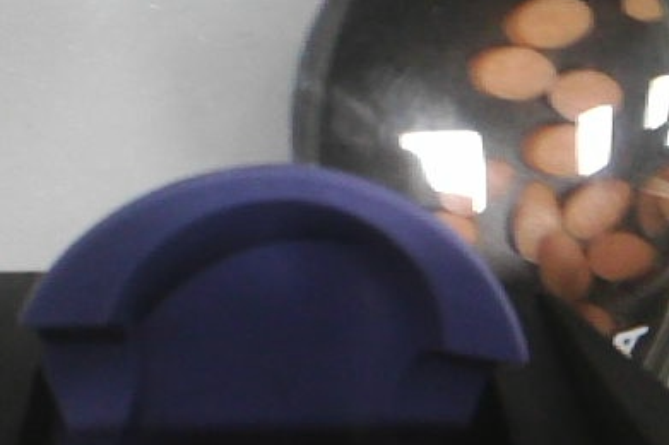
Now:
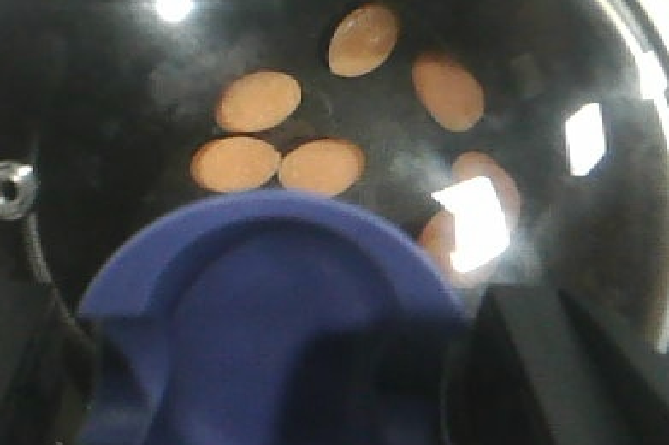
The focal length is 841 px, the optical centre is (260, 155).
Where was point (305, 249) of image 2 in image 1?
moved
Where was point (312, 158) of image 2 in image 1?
[575, 86]
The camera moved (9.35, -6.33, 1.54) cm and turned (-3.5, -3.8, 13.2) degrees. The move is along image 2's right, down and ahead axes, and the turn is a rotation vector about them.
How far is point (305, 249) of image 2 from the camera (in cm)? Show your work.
Same point in image 1: it moved, so can't triangulate
Estimated depth ≈ 10.4 cm
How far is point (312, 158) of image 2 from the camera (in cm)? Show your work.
Same point in image 1: (575, 86)
Lens distortion: small
Without the rotation = (575, 86) rotated by (3.5, 3.8, -13.2) degrees = (612, -48)
Shift in x = 612 - 312 = 300 px
Pixels from centre = 612 - 260 = 352 px
Depth = (focal length · move right - pixels from centre · move ahead) / shift = (841 · 9.35 - 352 · 1.54) / 300 = (7863.35 - 542.08) / 300 = 7321.27 / 300 = 24.4 cm
